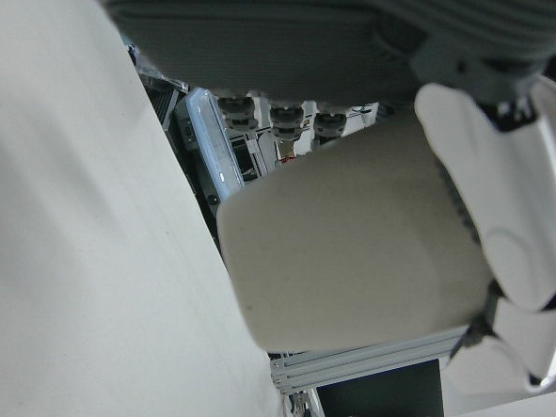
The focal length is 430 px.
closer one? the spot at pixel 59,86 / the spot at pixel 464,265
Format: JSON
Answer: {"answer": "spot at pixel 464,265"}
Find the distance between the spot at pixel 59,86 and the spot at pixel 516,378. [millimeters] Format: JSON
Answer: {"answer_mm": 317}
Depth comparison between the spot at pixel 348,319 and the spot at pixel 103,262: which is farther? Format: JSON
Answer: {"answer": "spot at pixel 103,262"}
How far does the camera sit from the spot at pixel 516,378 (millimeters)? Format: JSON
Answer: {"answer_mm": 96}
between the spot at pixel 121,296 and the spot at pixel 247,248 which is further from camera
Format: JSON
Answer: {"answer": "spot at pixel 121,296"}
